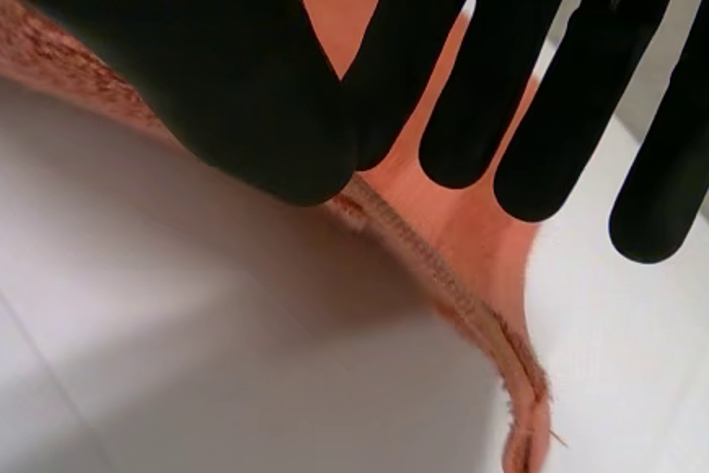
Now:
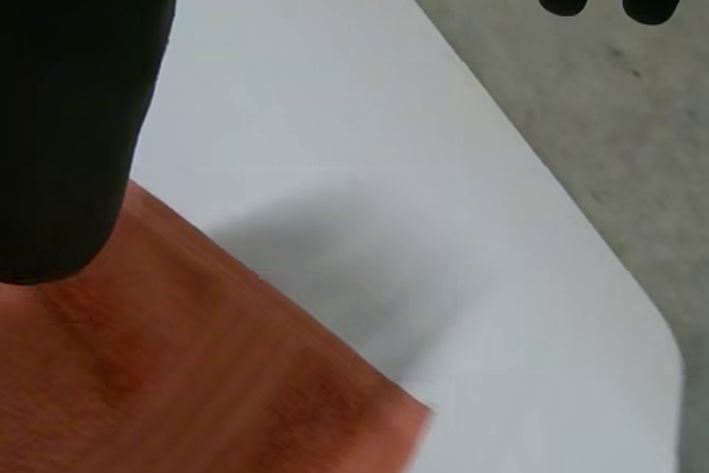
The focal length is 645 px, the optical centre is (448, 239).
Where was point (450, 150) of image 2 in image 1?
[597, 171]
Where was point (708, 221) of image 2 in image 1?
out of view
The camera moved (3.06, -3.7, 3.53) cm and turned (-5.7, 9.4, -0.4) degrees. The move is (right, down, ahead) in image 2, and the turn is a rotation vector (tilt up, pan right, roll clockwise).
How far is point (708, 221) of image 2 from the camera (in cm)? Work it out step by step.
Same point in image 1: out of view, so can't triangulate
Depth ≈ 55.5 cm
